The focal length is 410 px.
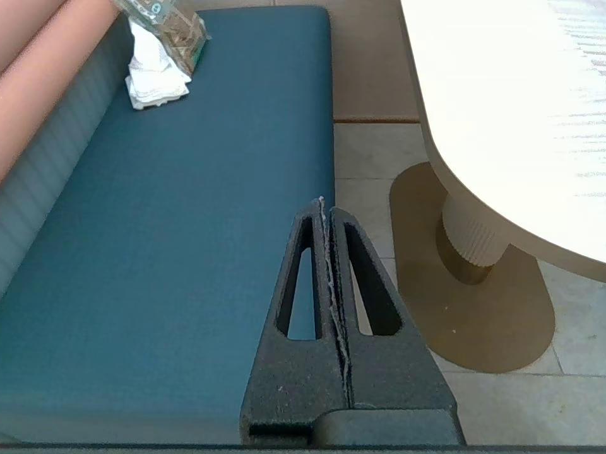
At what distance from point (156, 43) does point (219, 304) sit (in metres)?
0.649

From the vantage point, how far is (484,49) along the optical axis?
47.6cm

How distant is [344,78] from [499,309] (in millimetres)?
948

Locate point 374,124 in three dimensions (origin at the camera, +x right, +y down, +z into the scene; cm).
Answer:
(28.1, -40.4, 164.1)

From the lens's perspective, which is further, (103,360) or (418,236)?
(418,236)

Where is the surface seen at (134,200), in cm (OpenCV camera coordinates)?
(-30.2, -4.7, 73.1)

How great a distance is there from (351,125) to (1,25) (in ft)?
4.063

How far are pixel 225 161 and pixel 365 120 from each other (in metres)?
0.980

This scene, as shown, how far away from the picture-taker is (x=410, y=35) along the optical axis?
49.9cm

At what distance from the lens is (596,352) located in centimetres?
104.2

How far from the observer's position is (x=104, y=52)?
0.911 metres

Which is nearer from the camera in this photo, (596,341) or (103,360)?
(103,360)

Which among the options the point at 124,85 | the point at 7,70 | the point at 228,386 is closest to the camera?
the point at 228,386

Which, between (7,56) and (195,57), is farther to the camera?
(195,57)

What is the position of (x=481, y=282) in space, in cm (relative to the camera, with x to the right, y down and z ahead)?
(48.9, 15.3, 114.8)

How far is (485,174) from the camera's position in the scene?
0.345 m

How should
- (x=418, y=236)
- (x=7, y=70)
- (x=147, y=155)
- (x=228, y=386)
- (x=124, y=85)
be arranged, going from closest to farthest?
(x=228, y=386) < (x=7, y=70) < (x=147, y=155) < (x=124, y=85) < (x=418, y=236)

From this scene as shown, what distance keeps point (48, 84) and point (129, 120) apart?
22.2 centimetres

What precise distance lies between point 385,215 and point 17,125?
1025 mm

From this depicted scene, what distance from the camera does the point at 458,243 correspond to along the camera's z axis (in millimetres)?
1090

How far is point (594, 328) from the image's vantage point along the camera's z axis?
42.53 inches

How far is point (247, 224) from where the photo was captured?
686 mm

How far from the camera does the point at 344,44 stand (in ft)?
4.680
